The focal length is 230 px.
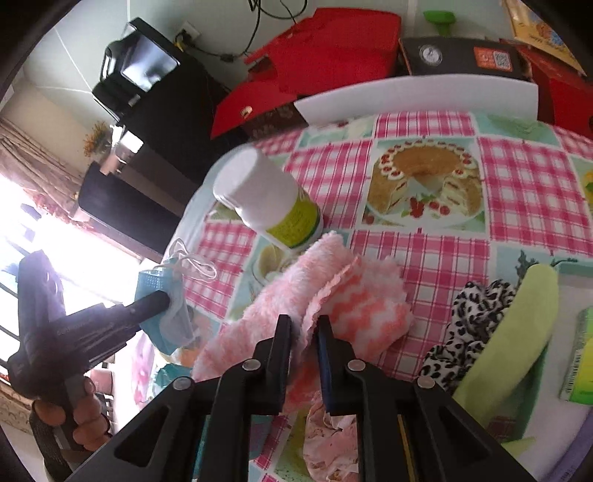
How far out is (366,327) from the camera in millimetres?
123

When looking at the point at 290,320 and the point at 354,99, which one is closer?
the point at 290,320

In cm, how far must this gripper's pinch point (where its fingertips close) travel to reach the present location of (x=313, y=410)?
7.0

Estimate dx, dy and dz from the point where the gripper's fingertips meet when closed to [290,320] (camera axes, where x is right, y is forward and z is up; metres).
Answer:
(-0.006, -0.015, 0.006)

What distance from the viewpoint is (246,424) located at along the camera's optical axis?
53 millimetres

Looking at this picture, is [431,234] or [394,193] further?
[394,193]

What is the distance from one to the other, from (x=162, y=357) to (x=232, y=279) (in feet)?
0.600

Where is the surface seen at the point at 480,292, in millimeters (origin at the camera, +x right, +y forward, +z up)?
(104, 100, -18)

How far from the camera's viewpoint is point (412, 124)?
209 millimetres

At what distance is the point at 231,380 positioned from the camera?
0.067 m

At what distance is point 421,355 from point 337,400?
99 mm

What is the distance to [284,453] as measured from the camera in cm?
14.5

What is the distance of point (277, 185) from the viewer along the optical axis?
168 mm

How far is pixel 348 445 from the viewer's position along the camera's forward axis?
10.5 centimetres

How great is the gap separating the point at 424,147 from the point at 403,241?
11.5 centimetres

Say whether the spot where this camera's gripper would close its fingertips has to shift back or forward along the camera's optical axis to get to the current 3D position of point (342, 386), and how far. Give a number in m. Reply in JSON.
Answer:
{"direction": "back", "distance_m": 0.059}

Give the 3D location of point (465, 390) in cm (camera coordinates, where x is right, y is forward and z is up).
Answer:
(7.7, 7.2, -6.0)

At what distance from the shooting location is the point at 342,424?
11.8 cm

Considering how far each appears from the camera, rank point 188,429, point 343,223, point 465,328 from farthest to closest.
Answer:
point 343,223, point 465,328, point 188,429

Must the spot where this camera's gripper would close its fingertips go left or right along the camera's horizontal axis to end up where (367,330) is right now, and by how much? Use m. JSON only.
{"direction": "right", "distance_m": 0.038}

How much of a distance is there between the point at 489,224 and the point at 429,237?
0.055 m

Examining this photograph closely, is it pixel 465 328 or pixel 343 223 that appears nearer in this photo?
pixel 465 328

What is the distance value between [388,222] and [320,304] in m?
0.115

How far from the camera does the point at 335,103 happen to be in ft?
1.000

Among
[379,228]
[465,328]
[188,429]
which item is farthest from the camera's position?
[379,228]

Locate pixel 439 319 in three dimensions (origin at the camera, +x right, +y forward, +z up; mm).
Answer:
(97, 134, -41)
